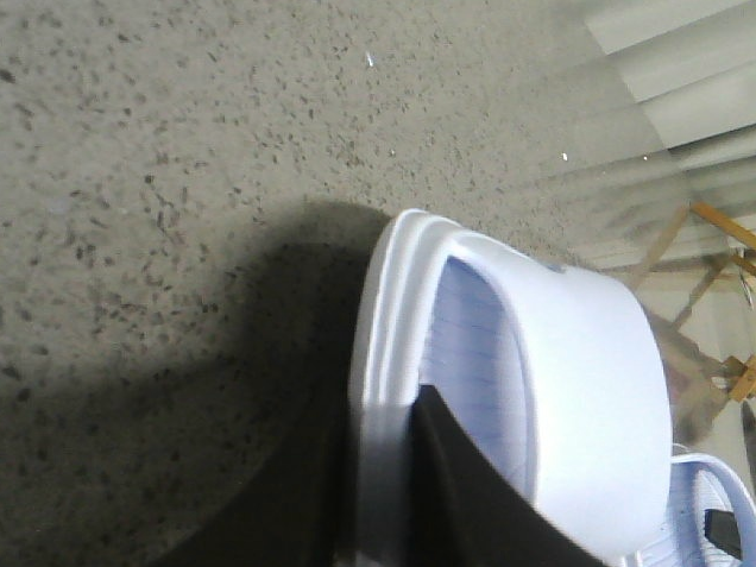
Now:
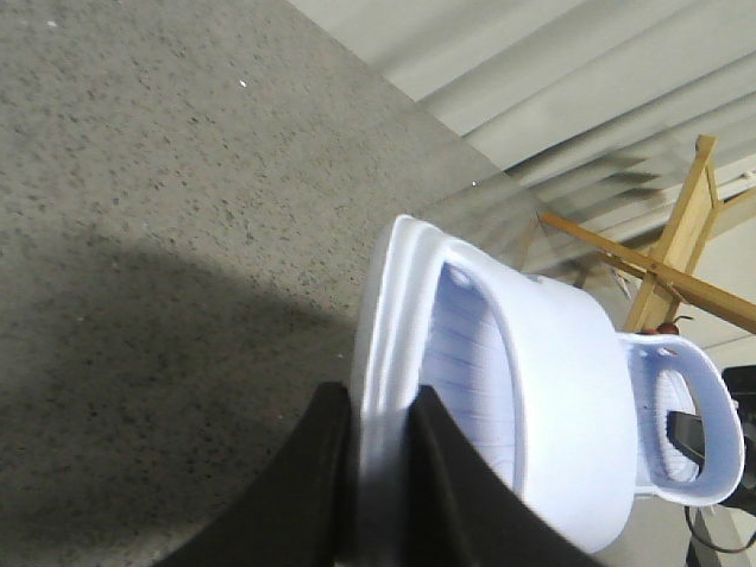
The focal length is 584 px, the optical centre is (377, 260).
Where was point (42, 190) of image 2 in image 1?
[309, 92]
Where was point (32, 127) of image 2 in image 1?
[305, 16]
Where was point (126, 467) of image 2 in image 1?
hidden
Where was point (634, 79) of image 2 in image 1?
out of view
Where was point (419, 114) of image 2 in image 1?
[603, 69]
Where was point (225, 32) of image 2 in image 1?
out of view
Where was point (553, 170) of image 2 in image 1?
[719, 156]
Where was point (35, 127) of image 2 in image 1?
[306, 16]
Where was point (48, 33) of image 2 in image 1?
out of view
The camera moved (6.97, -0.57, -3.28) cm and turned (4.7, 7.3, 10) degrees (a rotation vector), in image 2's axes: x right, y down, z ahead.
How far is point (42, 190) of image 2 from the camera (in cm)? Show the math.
Same point in image 1: (309, 92)
Lens distortion: small
Without the rotation = (309, 92) rotated by (-4.7, -7.3, -10) degrees = (210, 160)
Shift in x = 210 - 42 = 168 px
Pixels from centre = 210 - 377 = -167 px
Depth = (focal length * move right - pixels from centre * move ahead) / shift = (584 * 6.97 - (-167) * (-3.28)) / 168 = (4070.48 - 547.76) / 168 = 3522.72 / 168 = 21.0 cm
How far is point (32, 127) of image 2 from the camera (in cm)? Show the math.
Same point in image 1: (305, 16)
Lens distortion: small
Without the rotation = (305, 16) rotated by (-4.7, -7.3, -10) degrees = (194, 87)
Shift in x = 194 - 32 = 162 px
Pixels from centre = 194 - 377 = -183 px
Depth = (focal length * move right - pixels from centre * move ahead) / shift = (584 * 6.97 - (-183) * (-3.28)) / 162 = (4070.48 - 600.24) / 162 = 3470.24 / 162 = 21.4 cm
